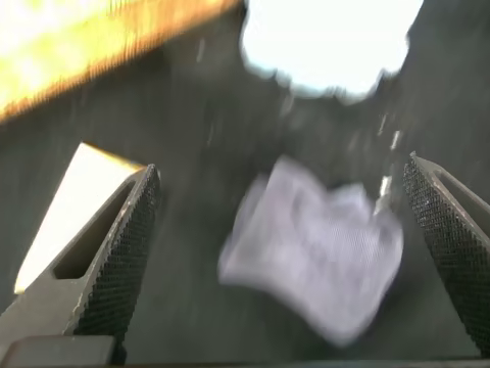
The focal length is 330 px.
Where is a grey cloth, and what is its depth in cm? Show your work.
Pixel: (312, 250)
Edge pixels: (240, 205), (388, 286)
Size in the image = √((388 - 240)² + (286 - 205)²) = 169 px
Physical size ≈ 12.3 cm
Distance from the camera = focal length × physical size / size in the image = 330 × 12.3 / 169 = 24.0 cm
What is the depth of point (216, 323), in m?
0.24
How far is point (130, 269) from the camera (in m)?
0.09
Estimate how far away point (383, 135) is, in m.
0.31
